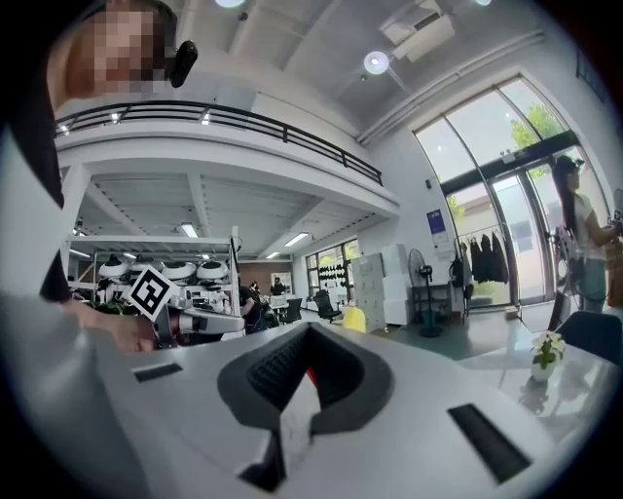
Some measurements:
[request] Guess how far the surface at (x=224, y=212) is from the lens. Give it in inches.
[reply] 105.1 inches
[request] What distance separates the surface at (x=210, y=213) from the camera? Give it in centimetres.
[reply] 257.9 centimetres
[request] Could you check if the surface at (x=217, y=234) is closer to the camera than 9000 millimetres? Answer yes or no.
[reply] Yes
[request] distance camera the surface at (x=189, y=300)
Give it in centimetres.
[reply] 21.8 centimetres
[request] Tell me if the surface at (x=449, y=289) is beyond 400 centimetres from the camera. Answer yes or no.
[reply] No
